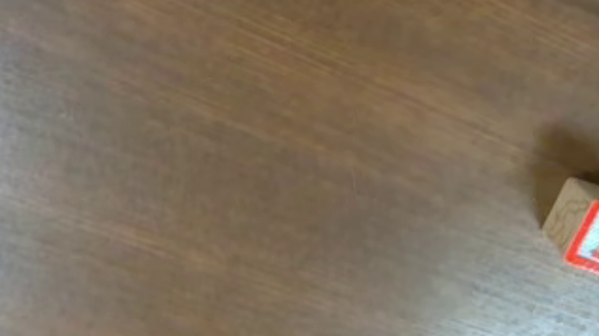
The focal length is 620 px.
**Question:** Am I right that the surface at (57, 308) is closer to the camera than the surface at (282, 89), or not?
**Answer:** No

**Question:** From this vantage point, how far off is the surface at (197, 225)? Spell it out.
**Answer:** Twenty-eight centimetres

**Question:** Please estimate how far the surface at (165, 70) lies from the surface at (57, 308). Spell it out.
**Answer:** Thirteen centimetres

